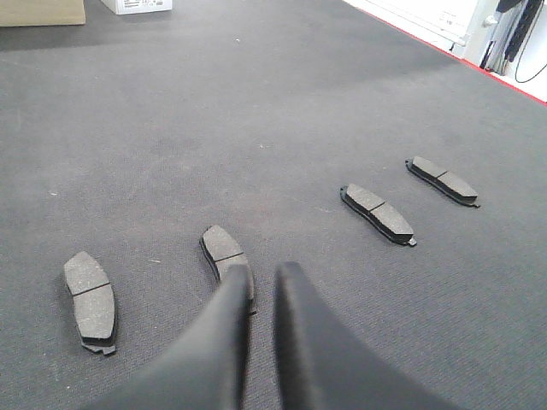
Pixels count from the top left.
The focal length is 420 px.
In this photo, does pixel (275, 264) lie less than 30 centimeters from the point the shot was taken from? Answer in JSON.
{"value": false}
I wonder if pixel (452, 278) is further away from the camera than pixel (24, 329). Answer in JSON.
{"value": true}
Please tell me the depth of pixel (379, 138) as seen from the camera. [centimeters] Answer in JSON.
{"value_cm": 65.9}
